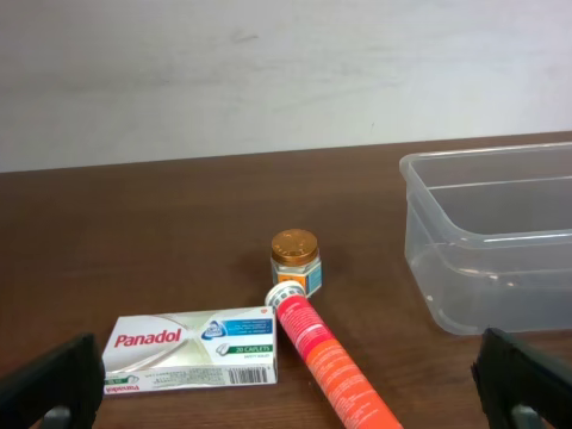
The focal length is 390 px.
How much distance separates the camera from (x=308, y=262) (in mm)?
320

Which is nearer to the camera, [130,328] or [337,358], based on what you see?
[337,358]

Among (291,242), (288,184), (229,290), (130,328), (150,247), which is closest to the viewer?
(130,328)

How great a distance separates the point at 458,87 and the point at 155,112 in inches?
18.20

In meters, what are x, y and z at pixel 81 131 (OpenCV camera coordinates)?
(-0.319, -0.129, 0.605)

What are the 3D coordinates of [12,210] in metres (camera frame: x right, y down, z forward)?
(-0.369, -0.005, 0.523)

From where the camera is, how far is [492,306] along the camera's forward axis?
0.891 ft

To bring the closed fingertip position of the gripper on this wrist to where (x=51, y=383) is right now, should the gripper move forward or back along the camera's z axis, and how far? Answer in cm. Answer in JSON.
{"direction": "back", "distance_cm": 1.9}

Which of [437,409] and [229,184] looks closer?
[437,409]

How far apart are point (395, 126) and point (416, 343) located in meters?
0.406

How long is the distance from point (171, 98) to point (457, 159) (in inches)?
16.67

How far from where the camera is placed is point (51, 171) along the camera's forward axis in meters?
0.625

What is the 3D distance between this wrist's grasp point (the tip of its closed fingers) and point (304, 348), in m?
0.180

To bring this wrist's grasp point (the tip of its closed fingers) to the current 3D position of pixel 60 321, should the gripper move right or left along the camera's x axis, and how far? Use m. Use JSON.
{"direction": "left", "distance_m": 0.199}

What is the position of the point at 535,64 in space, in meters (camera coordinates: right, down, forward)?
(0.373, -0.223, 0.568)

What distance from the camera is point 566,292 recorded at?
0.262 metres

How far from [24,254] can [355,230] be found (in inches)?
14.54

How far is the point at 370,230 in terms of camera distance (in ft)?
1.386

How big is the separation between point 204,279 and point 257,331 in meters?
0.116

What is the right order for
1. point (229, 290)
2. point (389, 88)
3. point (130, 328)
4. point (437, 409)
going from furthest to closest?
1. point (389, 88)
2. point (229, 290)
3. point (130, 328)
4. point (437, 409)

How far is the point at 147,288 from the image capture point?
0.368 meters

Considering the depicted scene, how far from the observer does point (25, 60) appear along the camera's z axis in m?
0.550

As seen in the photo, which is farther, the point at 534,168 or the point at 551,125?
the point at 551,125

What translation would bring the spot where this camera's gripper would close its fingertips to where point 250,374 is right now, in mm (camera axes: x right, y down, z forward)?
(-24, 75, 167)

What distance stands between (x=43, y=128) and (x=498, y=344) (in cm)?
68.7

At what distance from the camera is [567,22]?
53.8 centimetres

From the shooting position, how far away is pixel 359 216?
447 millimetres
